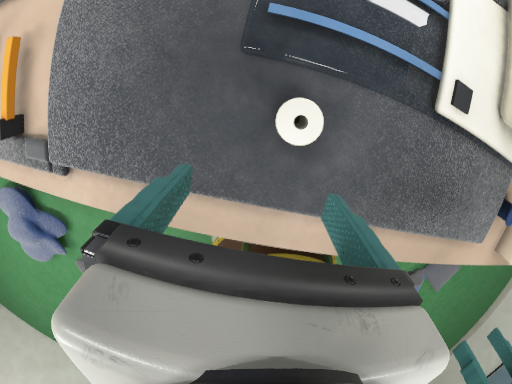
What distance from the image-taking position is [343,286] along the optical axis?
67 millimetres

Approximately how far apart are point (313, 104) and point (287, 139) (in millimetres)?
60

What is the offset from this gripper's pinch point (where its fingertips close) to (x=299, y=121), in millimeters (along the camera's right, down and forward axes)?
(65, -112, 167)

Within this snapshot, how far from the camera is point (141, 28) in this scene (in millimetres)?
288

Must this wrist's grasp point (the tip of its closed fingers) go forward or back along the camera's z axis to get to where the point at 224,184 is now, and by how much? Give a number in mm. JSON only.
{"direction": "forward", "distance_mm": 212}

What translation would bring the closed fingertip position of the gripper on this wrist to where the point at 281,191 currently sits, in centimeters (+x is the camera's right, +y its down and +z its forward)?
(4.1, -0.2, 21.7)

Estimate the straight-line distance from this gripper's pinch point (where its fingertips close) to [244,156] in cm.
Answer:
20.2

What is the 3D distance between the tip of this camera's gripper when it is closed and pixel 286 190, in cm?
22.2

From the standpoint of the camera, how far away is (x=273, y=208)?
1.373ft

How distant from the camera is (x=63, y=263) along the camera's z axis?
1.58m

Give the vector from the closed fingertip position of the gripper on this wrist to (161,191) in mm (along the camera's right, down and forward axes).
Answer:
(-56, -1, -62)

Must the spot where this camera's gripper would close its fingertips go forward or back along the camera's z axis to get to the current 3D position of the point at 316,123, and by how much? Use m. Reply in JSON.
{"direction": "forward", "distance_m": 0.115}

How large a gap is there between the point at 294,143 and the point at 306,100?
62 mm

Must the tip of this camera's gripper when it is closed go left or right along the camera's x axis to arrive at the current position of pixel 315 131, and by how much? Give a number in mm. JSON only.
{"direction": "right", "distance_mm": 78}

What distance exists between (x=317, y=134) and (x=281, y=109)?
2.38 inches

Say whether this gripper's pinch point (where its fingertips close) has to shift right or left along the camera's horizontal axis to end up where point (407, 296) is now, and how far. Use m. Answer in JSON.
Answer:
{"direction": "right", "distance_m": 0.050}

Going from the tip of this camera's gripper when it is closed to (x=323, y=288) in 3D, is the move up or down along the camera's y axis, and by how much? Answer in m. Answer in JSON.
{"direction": "down", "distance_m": 0.029}

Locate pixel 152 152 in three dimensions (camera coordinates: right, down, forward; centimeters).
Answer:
(-17.9, -6.8, 37.4)

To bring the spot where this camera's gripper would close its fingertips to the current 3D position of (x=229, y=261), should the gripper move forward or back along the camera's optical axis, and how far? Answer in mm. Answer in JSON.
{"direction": "back", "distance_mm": 117}

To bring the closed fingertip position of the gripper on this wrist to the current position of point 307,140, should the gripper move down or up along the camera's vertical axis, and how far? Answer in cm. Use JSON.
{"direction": "up", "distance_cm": 7.2}
